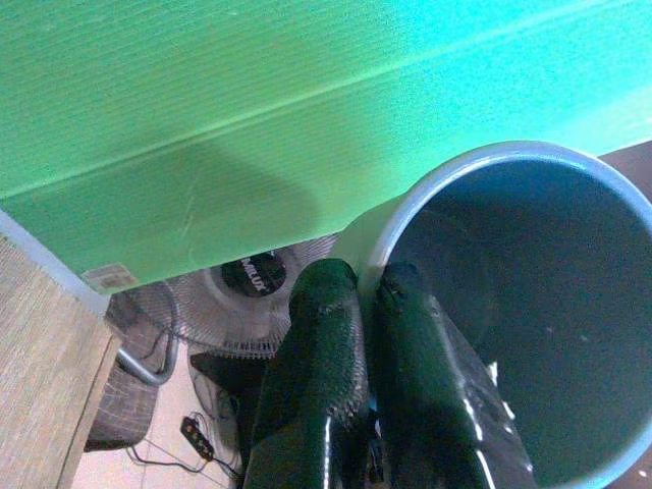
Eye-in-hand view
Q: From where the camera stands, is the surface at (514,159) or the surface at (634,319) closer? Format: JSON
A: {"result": "surface at (514,159)"}
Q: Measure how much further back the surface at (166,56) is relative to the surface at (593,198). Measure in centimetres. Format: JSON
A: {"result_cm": 6.1}
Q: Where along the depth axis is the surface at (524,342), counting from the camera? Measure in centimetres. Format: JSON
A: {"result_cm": 15.1}
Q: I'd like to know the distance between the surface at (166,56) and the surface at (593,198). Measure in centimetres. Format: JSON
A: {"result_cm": 15.3}
